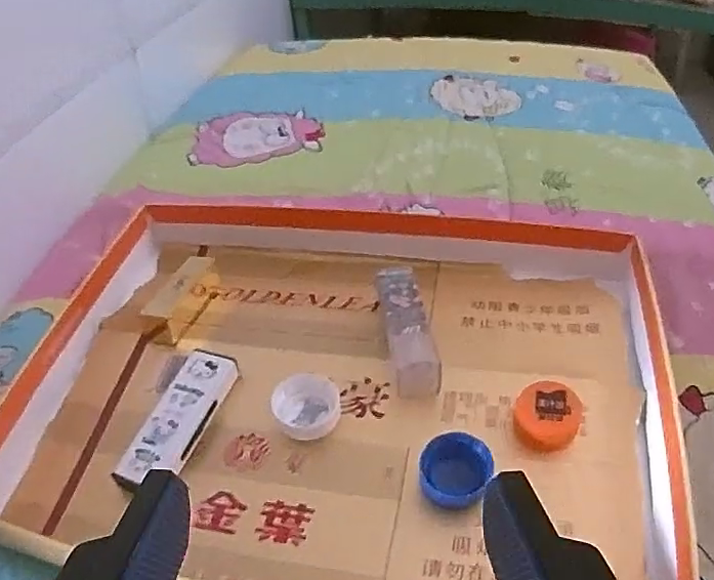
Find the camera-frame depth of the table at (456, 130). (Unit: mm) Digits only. 510
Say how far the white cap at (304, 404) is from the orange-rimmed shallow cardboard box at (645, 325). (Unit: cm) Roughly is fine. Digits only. 17
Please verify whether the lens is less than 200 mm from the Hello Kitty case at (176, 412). nope
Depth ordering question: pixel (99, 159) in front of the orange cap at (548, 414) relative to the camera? nope
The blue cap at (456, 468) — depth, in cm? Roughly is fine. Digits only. 25
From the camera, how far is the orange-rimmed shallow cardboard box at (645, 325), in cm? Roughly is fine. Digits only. 29
